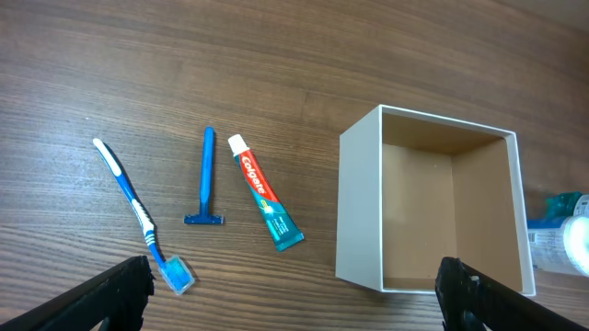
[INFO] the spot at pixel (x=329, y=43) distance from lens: 0.44 meters.
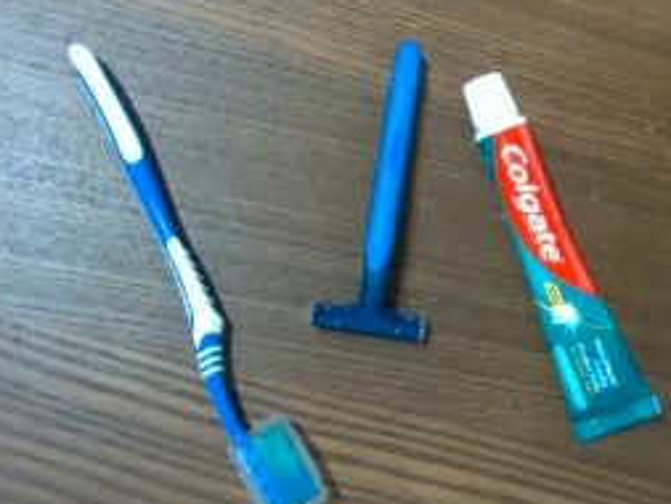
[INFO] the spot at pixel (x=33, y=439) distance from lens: 0.33 meters.
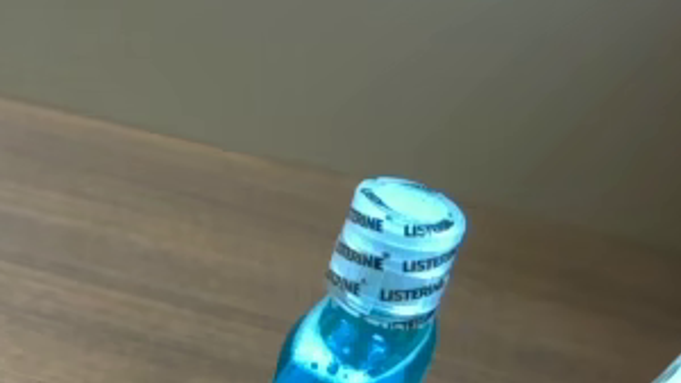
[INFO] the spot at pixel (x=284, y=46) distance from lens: 0.59 meters.
